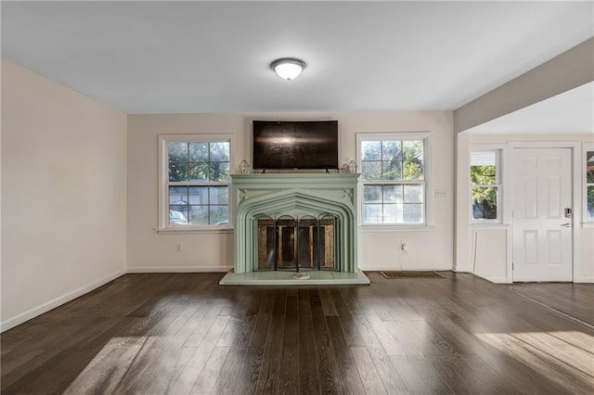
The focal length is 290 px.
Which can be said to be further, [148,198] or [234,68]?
[148,198]

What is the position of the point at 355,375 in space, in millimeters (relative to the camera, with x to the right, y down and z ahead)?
(384, 1182, 1892)

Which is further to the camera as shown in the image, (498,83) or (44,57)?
(498,83)

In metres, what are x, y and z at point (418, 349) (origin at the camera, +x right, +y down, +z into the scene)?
(0.94, 1.18, 2.22)

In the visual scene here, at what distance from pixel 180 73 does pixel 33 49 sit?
3.87ft

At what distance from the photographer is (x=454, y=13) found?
201cm

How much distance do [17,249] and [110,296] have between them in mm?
1088

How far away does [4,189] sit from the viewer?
2.59m

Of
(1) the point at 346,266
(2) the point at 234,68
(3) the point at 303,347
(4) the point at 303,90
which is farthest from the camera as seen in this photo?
(1) the point at 346,266

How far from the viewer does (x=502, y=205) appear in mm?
4508

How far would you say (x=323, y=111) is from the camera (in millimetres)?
4391

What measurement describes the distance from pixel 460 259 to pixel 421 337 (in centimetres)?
248

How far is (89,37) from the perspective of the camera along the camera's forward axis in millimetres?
2287

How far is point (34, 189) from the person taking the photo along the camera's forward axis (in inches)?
114

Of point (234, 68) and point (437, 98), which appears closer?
point (234, 68)

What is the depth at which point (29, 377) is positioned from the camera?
74.5 inches

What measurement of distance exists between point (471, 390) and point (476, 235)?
3282 mm

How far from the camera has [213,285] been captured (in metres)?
3.83

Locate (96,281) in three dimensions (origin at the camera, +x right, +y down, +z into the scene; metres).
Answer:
(-2.66, 1.11, 3.78)

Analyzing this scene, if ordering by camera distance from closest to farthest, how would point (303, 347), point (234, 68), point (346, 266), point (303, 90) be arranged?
point (303, 347) < point (234, 68) < point (303, 90) < point (346, 266)

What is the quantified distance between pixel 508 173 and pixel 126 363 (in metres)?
5.40

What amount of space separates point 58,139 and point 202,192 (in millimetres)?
1891

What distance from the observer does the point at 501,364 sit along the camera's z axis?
2.02 meters
